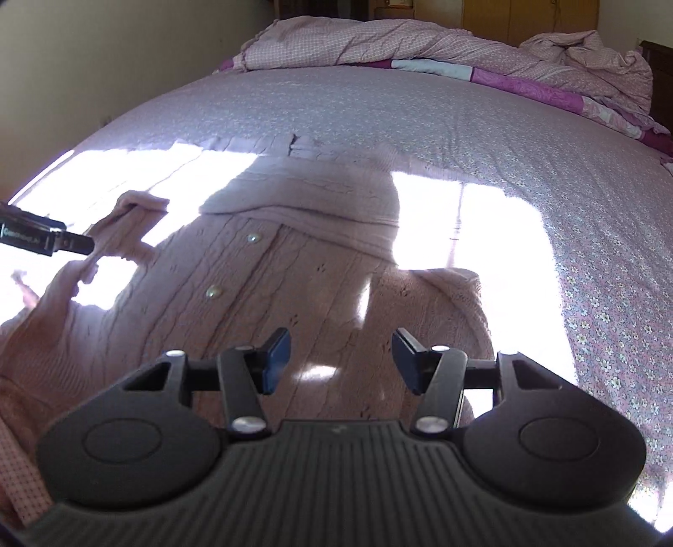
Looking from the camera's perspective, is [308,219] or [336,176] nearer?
[308,219]

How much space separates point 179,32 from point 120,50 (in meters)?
0.530

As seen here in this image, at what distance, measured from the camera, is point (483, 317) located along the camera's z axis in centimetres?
22.7

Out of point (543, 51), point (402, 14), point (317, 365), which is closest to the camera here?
point (317, 365)

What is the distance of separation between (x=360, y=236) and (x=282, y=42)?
1.020 m

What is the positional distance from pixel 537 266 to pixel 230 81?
100.8cm

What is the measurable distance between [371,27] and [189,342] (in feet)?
3.892

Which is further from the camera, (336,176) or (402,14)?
(402,14)

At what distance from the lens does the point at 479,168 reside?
1.325ft

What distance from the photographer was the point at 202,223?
0.317 meters

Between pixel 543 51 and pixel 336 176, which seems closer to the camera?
pixel 336 176

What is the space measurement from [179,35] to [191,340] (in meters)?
2.428

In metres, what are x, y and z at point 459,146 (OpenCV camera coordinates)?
(0.191, -0.187, 0.455)

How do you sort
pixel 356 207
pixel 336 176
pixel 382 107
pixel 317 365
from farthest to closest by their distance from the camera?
1. pixel 382 107
2. pixel 336 176
3. pixel 356 207
4. pixel 317 365

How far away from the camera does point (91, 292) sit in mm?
245

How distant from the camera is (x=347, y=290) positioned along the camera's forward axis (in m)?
0.251

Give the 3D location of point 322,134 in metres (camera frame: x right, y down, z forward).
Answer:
(-0.032, -0.208, 0.481)

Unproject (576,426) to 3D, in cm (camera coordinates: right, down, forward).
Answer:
(5.0, 3.5, 4.5)

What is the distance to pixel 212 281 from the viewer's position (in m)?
0.257

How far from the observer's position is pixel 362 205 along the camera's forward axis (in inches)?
12.95

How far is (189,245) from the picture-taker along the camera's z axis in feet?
0.957

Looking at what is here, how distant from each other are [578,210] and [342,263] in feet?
1.130

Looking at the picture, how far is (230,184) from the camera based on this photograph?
1.204ft
